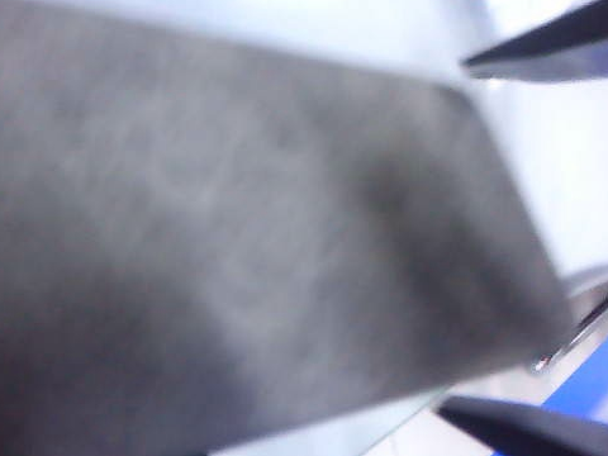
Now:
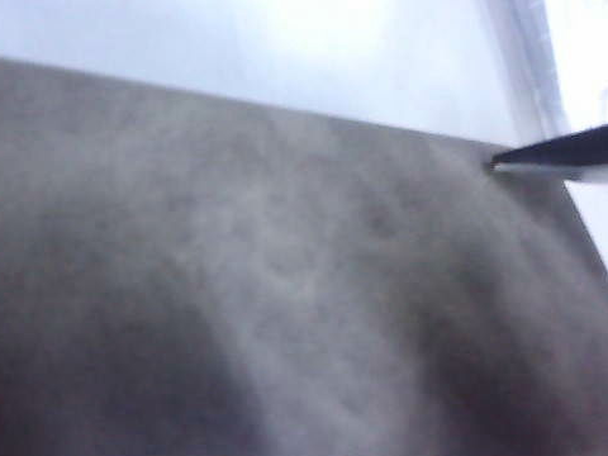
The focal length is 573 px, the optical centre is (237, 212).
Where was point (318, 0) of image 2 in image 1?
out of view
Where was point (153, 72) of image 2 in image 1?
out of view
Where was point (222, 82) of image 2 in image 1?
out of view
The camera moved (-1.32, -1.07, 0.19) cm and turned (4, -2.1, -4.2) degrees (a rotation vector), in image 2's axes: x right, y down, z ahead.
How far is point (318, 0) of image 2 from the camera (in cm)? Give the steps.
In image 1: out of view, so can't triangulate
Depth ≈ 12.9 cm
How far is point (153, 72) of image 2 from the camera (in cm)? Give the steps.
In image 1: out of view, so can't triangulate
Depth ≈ 11.1 cm
